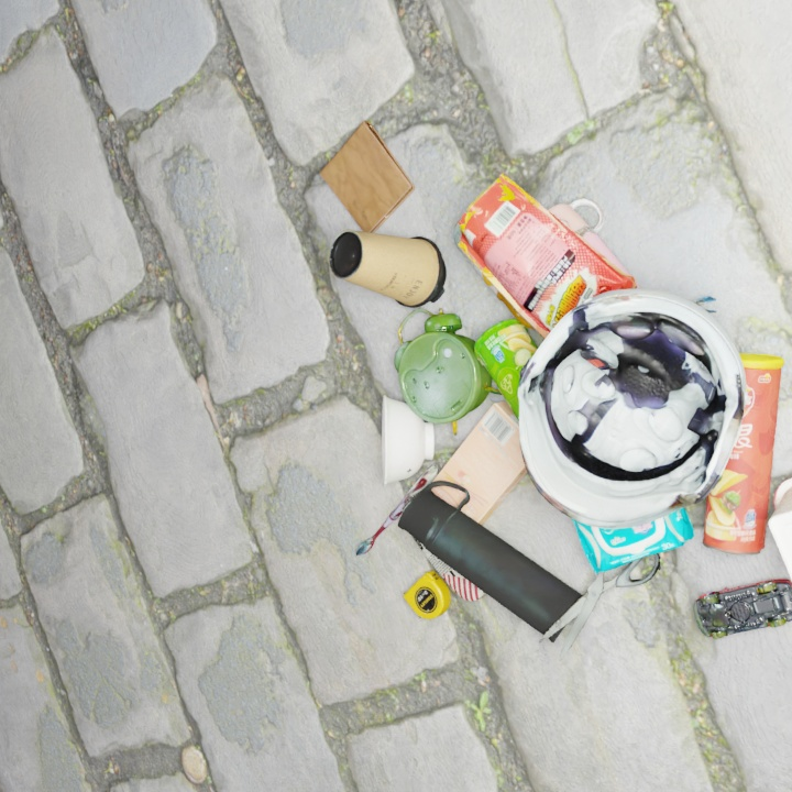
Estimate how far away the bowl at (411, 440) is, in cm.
130.6
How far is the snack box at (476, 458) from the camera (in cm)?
128.5
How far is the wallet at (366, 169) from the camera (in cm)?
132.6
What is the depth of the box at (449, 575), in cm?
132.2
